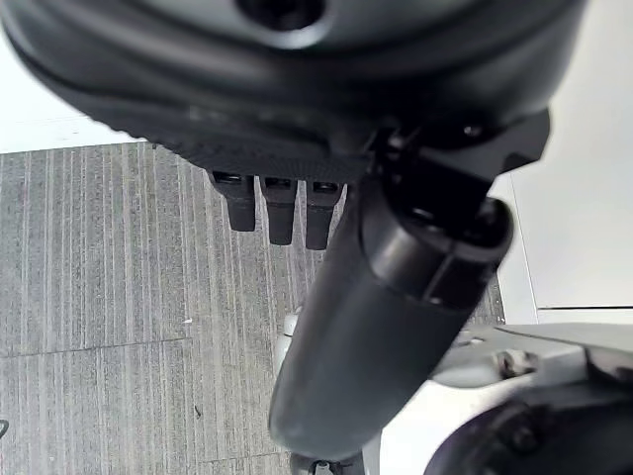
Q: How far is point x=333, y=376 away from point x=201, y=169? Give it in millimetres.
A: 611 mm
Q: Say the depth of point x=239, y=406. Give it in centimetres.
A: 55.8 cm
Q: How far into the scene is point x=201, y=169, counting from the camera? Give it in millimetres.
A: 592 mm
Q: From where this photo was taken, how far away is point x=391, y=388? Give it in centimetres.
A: 6.8 cm
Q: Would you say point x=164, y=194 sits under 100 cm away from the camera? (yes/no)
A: yes
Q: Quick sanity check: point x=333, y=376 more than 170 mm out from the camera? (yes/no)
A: no
